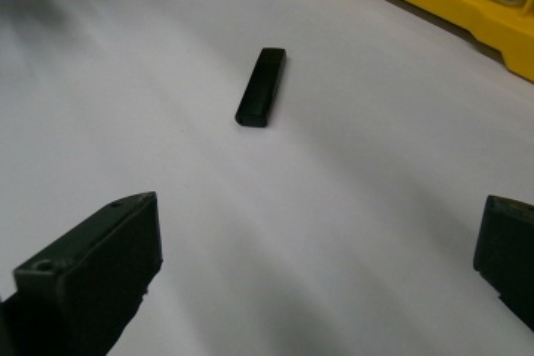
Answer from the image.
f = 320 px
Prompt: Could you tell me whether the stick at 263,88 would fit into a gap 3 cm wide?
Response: yes

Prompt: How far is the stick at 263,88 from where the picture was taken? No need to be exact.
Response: about 7 in

